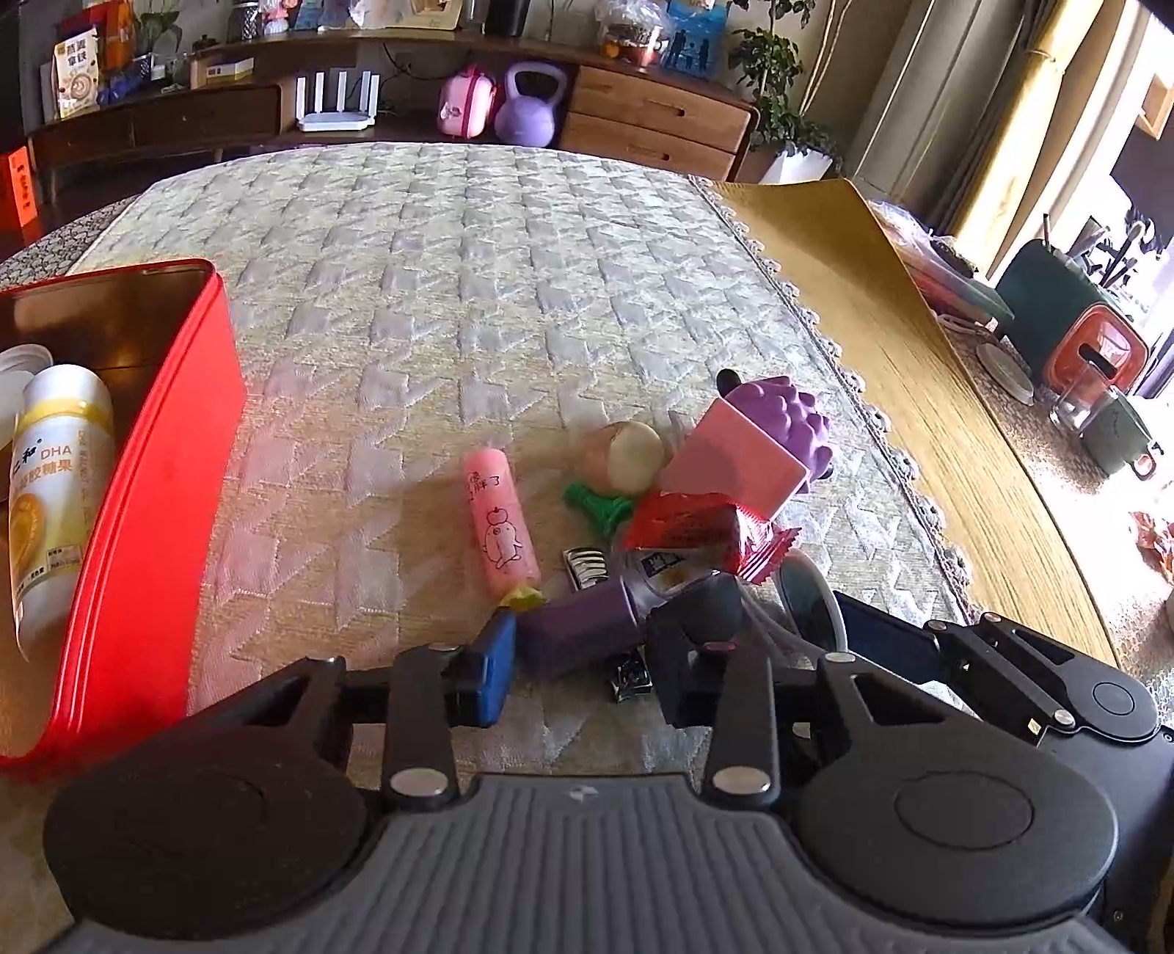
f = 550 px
To grasp the pink tube, what opening width is needed? Use centimeters.
1.7 cm.
Please estimate how far the pink tube at (x=499, y=525) lies from the red tin box at (x=152, y=329).
A. 57.0 cm B. 16.9 cm C. 25.3 cm D. 38.0 cm
B
Checking: how far is the red tin box from my camera right now?
A. 8.6 cm B. 16.8 cm
B
